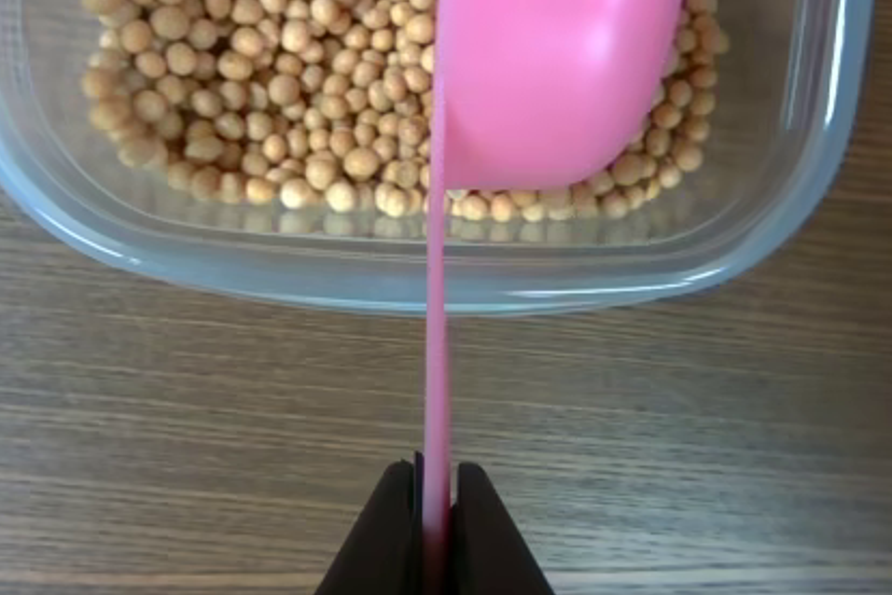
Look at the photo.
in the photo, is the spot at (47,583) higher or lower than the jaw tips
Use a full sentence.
The spot at (47,583) is lower in the photo.
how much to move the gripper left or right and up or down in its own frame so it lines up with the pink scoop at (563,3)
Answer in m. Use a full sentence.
To line the gripper up with the pink scoop at (563,3) in its own frame, it should move 0.017m right and 0.061m up.
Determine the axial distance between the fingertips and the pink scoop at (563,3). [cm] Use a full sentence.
The forward distance from the fingertips along the gripper's axis to the pink scoop at (563,3) is 2.5cm.
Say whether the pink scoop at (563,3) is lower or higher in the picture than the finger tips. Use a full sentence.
In the picture, the pink scoop at (563,3) appears higher than the finger tips.
